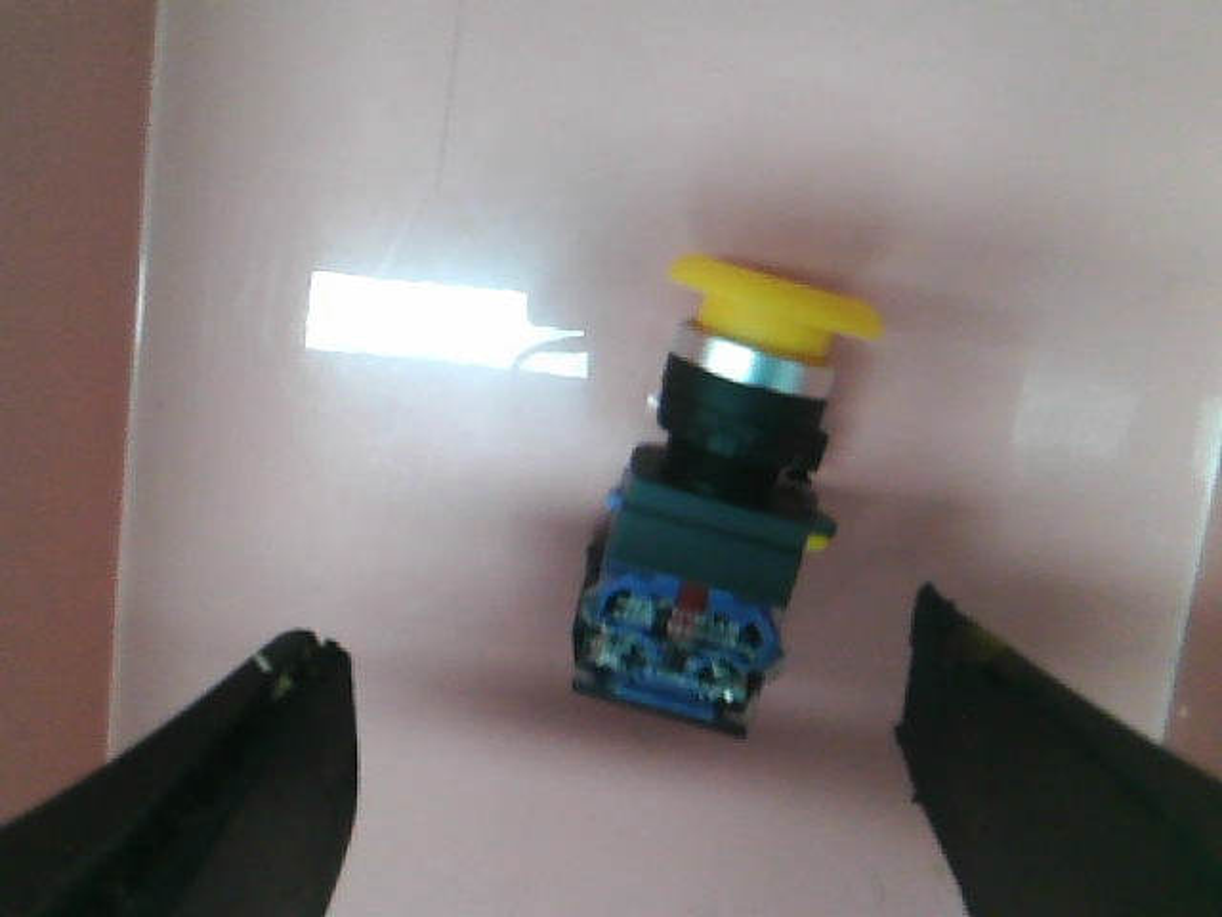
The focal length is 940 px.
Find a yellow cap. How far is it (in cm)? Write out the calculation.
Location: (770, 314)
Edges: (762, 348), (782, 280)
Span in pixels = sqrt((782 - 762)**2 + (348 - 280)**2) = 71 px
Physical span ~ 1.1 cm
Depth = focal length * physical span / span in pixels = 940 * 1.1 / 71 = 14.6 cm
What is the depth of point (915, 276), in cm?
18.6
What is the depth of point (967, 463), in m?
0.190
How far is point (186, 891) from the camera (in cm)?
7.7
